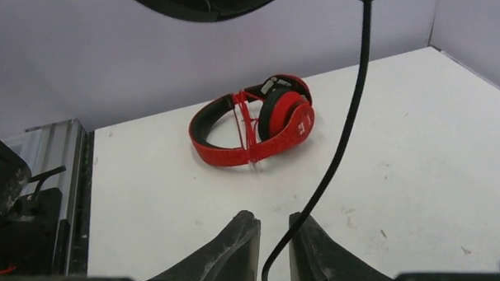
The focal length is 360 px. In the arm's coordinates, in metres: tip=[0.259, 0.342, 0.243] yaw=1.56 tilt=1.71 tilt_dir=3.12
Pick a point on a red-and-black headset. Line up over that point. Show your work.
Red-and-black headset: at (286, 114)
Spot straight below the gripper: below the image
Offset right in the image ~ 0.003 m
Offset up in the image ~ 0.333 m
Image right, in the arm's axes = (cos(yaw), sin(yaw)) = (cos(1.56), sin(1.56)) = (0.011, 1.000)
Image up, in the arm's axes = (-sin(yaw), cos(yaw)) = (-1.000, 0.011)
Move = offset right * image right + offset up * image up = 0.003 * (0.011, 1.000) + 0.333 * (-1.000, 0.011) = (-0.333, 0.007) m
Target = tip + move = (0.259, 0.342) + (-0.333, 0.007) = (-0.074, 0.349) m
Length of the move = sqrt((-0.333)**2 + 0.007**2) = 0.333 m
Lined up already (within 0.02 m)? 0.333 >= 0.02, so no
